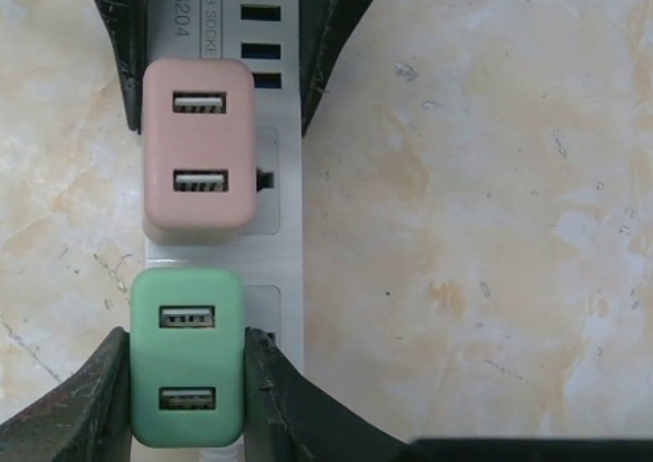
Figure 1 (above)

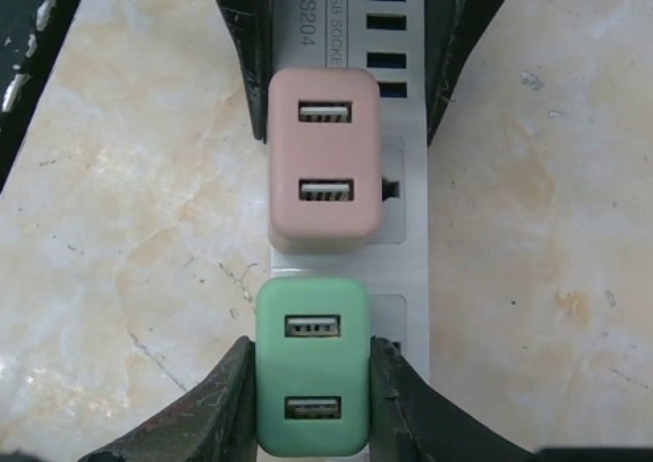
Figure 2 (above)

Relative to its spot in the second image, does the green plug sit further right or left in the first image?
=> Left
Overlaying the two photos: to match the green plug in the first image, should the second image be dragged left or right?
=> Left
